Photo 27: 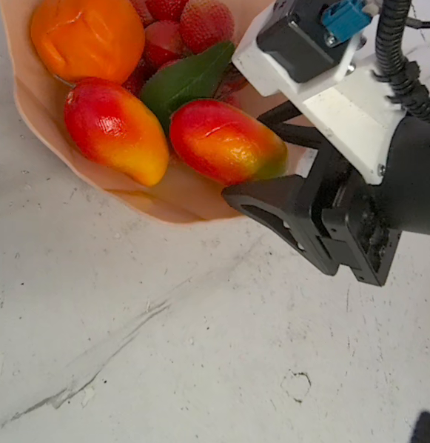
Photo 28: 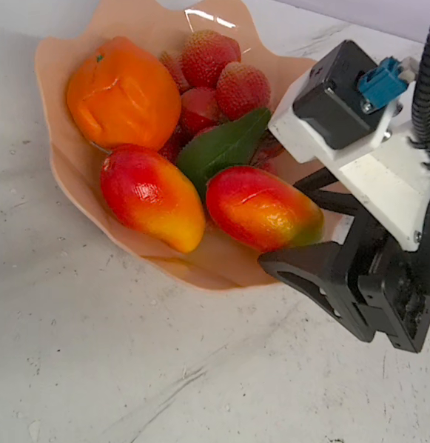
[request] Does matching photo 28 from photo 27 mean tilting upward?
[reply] yes
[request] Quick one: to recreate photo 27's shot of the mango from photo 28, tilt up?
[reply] no
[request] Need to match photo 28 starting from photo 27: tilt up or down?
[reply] up
